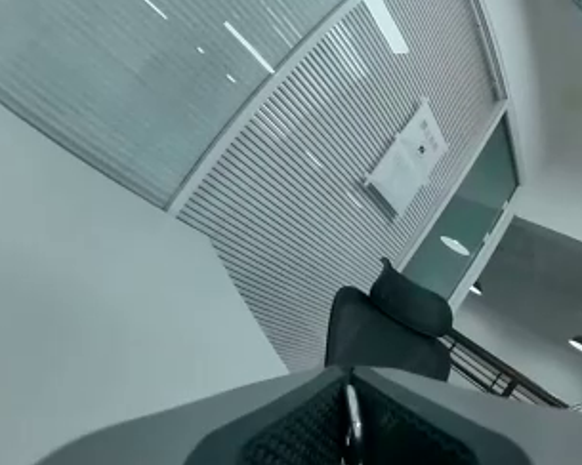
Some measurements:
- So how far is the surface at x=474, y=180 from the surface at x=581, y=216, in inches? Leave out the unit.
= 47.9
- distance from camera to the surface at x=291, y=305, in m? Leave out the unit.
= 1.186
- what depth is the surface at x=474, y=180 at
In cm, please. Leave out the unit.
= 156.4
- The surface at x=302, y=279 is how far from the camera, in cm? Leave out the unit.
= 116.1
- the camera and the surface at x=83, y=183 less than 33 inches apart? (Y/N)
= Y.
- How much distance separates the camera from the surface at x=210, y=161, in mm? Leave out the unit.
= 814
